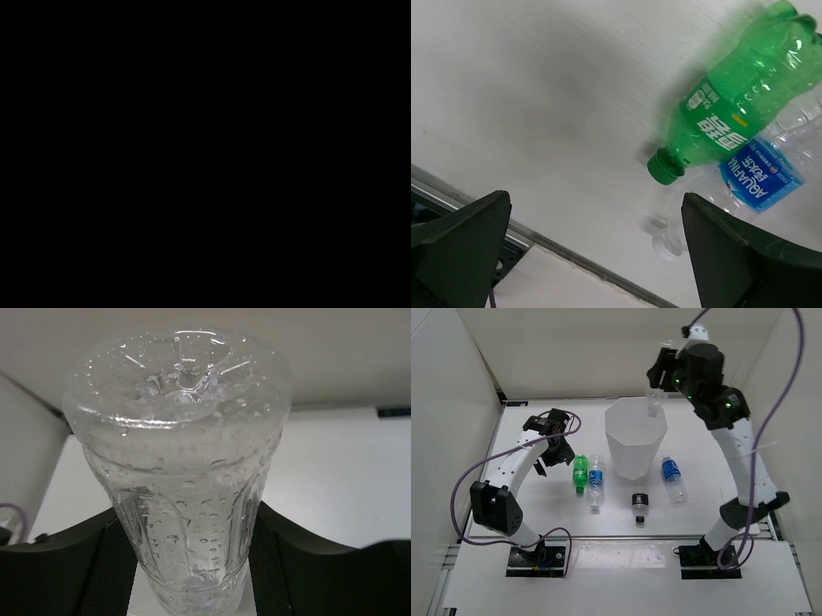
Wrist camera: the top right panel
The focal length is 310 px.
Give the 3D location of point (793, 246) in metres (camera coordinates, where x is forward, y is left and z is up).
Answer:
(0.083, -0.047, -0.025)

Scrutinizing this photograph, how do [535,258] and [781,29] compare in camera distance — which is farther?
[535,258]

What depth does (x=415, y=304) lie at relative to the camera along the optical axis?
75 millimetres

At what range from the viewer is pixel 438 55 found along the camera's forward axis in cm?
26.4

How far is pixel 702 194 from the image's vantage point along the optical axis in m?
0.33

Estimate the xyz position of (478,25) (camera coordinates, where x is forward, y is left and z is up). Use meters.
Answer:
(0.251, 0.112, 0.104)

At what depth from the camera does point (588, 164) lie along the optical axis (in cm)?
31.5

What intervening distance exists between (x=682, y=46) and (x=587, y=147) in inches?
4.95

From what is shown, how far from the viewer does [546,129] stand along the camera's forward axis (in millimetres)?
296

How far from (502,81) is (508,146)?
0.221 ft

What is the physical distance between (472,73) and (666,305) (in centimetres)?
38.5

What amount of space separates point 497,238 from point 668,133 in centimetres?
19.8

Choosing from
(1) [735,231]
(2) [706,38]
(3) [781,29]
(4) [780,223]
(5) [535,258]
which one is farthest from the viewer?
(5) [535,258]

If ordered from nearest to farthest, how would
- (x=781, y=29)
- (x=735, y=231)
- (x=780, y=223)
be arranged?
(x=735, y=231), (x=781, y=29), (x=780, y=223)

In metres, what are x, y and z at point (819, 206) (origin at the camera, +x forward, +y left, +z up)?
(0.329, -0.214, -0.056)

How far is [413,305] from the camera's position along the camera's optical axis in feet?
0.24

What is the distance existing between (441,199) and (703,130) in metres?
0.30

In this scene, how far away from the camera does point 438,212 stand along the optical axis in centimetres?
35.1

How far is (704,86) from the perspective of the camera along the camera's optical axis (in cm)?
23.0

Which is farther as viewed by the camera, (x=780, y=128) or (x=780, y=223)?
(x=780, y=223)

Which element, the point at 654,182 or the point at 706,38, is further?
the point at 654,182

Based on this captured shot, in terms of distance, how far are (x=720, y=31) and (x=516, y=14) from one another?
16.0 cm

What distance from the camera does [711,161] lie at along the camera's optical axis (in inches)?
10.09
